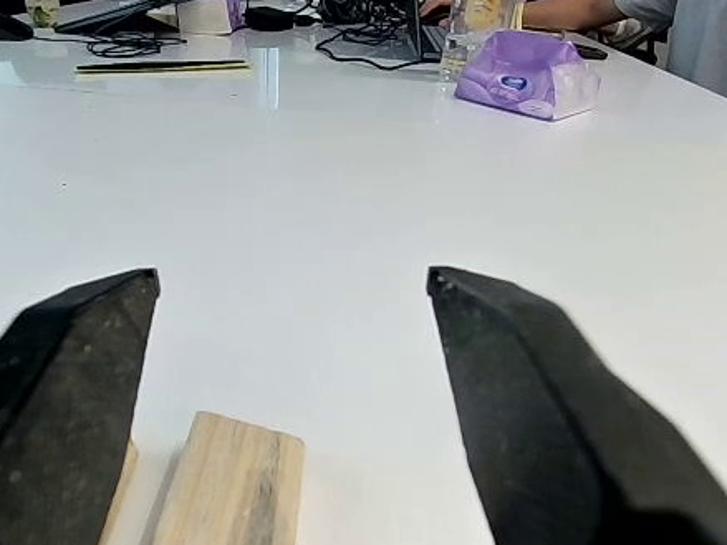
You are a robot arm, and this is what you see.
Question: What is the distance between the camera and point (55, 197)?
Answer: Roughly 28.5 cm.

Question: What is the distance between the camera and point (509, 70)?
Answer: Roughly 54.2 cm.

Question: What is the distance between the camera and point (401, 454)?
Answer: Roughly 17.1 cm.

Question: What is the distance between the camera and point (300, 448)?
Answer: Roughly 14.6 cm.

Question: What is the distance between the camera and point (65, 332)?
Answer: Roughly 6.5 cm.

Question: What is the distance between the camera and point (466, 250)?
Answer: Roughly 29.2 cm.

